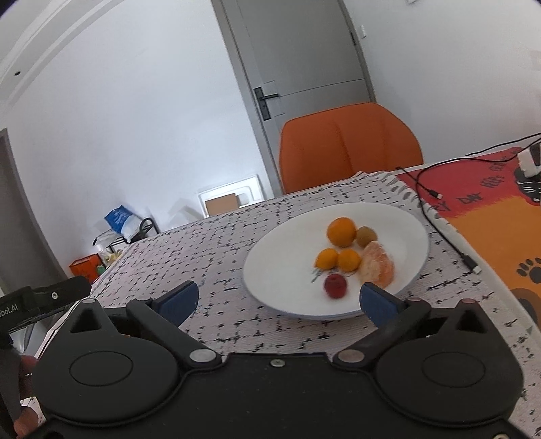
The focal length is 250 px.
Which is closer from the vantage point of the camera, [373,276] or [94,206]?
[373,276]

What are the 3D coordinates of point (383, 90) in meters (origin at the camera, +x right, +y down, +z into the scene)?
(0.671, -0.848, 1.352)

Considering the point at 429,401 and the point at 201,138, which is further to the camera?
the point at 201,138

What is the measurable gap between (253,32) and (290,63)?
13.85 inches

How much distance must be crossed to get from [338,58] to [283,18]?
1.565 feet

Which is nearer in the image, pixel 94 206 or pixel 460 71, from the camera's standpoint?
pixel 460 71

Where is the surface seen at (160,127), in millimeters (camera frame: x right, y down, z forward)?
(-864, -703, 1619)

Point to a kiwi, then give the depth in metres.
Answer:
(367, 236), 0.285 metres

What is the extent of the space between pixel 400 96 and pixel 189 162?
1476 mm

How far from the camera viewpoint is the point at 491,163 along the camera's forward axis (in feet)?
1.356

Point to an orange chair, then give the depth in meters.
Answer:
(350,145), 0.785 meters

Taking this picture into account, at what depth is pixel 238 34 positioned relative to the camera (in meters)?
1.345

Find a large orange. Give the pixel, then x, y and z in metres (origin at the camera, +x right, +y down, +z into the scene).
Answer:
(342, 231), at (0.077, 0.011, 0.299)

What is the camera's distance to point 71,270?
2.016 meters

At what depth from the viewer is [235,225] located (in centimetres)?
48.8

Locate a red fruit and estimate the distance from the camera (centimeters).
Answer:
(335, 286), 23.4 centimeters

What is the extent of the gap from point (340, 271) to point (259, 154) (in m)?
1.540

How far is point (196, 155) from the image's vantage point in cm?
171.2

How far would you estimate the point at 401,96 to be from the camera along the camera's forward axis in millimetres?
1163

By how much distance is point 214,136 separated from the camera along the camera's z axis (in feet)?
5.433

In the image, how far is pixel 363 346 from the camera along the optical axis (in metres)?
0.060
